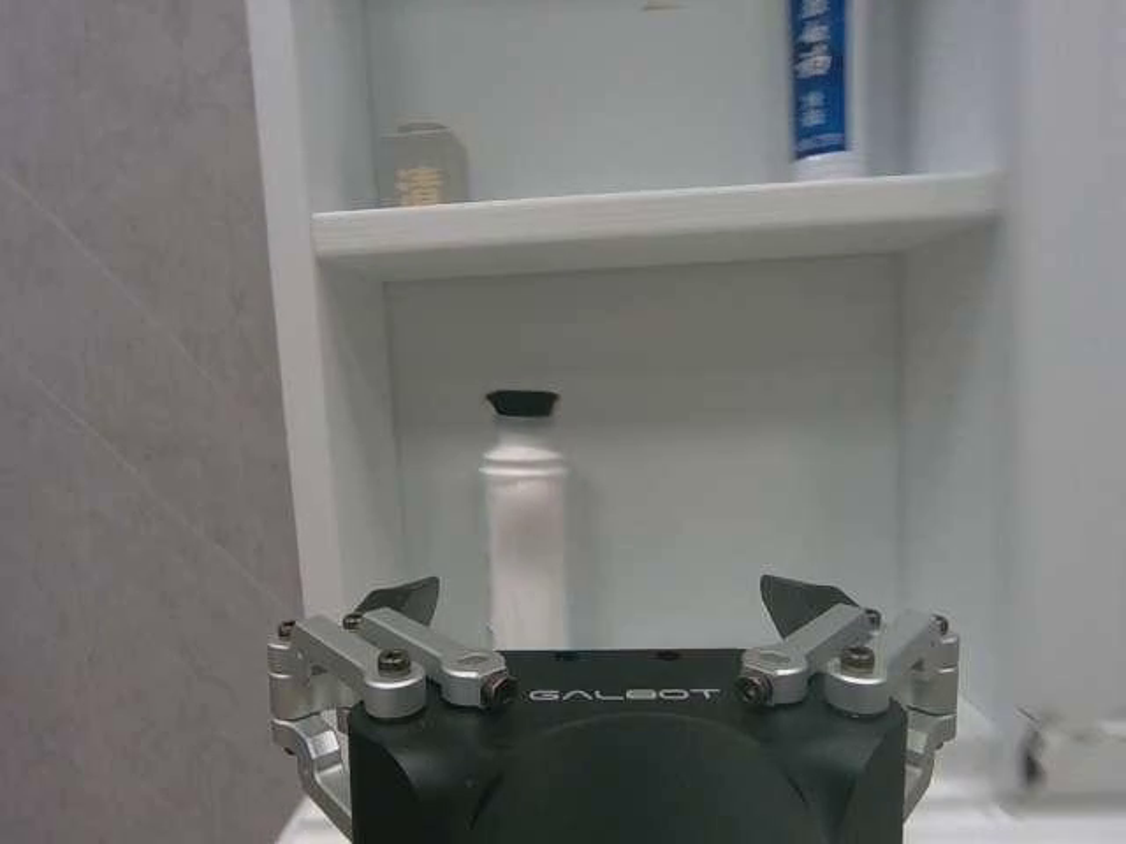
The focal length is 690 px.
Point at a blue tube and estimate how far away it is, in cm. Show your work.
Position in the image: (822, 90)
Edge pixels: (792, 89), (849, 87)
Apparent size = √((849 - 792)² + (89 - 87)²) = 57 px
Real size ≈ 2.5 cm
Depth = focal length · real size / apparent size = 690 · 2.5 / 57 = 30.3 cm
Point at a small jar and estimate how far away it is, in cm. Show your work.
Position in the image: (424, 162)
Edge pixels: (379, 164), (467, 164)
Apparent size = 467 - 379 = 88 px
Real size ≈ 4.0 cm
Depth = focal length · real size / apparent size = 690 · 4.0 / 88 = 31.4 cm
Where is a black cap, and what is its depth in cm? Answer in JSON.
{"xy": [523, 403], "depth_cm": 30.5}
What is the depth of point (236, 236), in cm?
37.6
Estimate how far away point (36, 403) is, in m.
0.39
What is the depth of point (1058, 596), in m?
0.26
